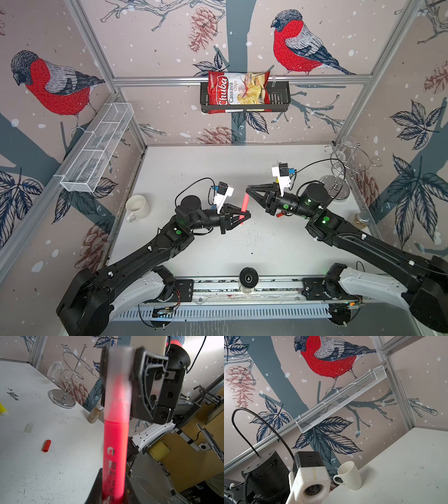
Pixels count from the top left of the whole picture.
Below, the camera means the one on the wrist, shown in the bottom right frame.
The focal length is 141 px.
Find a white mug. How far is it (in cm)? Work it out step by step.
Pixel: (350, 476)
Endpoints: (337, 469), (361, 479)
Size in pixels = sqrt((361 - 337)**2 + (479 - 469)**2) = 26 px
Real size ~ 10.9 cm
Distance = focal length * real size / size in pixels = 141 * 10.9 / 26 = 59.1 cm
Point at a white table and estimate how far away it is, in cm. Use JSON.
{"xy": [444, 480], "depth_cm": 44.0}
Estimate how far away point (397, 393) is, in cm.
76.0
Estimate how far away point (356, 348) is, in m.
0.68
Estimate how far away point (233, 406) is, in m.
0.60
